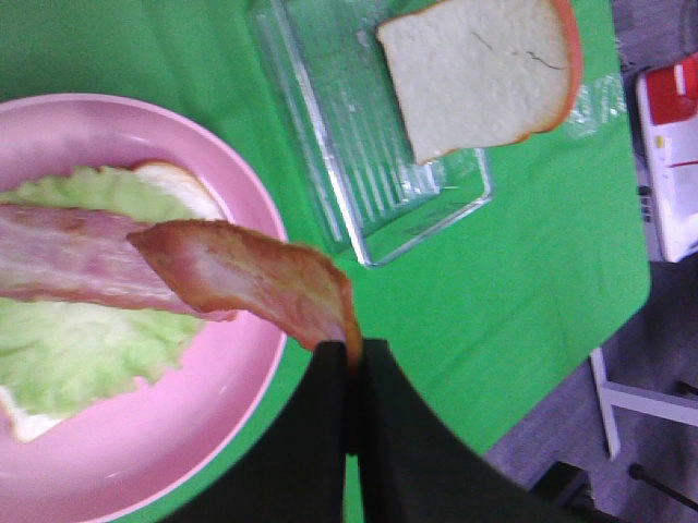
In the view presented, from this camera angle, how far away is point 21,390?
24.7 centimetres

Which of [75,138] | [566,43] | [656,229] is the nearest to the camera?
[75,138]

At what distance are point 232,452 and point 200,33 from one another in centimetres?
25.6

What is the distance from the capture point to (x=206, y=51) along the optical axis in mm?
325

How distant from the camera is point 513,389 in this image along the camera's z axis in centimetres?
50.5

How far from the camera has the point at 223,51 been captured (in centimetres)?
33.1

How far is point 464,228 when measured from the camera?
0.461 meters

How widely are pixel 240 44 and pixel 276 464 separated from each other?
0.311 metres

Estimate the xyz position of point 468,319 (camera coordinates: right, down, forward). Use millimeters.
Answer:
(105, 71, 466)

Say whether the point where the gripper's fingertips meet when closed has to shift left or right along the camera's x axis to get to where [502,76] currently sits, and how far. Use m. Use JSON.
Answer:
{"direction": "right", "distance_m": 0.099}

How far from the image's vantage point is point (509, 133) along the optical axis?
14.05 inches

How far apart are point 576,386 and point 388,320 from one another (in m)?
1.674

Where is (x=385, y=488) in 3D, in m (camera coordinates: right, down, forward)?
(0.005, 0.031, 0.067)

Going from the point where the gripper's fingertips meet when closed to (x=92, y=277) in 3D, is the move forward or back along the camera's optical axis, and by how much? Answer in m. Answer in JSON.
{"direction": "forward", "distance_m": 0.137}

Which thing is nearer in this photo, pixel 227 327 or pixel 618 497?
pixel 227 327

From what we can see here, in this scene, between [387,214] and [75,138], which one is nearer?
[75,138]

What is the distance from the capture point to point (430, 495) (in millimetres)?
64

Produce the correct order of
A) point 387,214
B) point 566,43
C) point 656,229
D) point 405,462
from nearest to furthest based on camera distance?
point 405,462 → point 566,43 → point 387,214 → point 656,229

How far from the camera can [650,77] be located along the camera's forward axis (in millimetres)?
1550

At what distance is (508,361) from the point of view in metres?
0.500

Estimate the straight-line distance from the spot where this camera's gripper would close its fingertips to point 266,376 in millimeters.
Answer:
206

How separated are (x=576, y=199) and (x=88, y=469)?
49.2cm

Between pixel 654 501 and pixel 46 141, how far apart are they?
103.81 inches

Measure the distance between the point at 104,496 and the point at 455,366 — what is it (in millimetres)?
284

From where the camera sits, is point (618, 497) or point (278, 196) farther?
point (618, 497)

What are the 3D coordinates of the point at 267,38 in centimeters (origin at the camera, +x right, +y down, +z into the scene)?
(-5.1, -12.8, 34.7)

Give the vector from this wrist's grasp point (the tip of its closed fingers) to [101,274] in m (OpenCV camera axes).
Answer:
(-0.117, -0.014, 0.139)
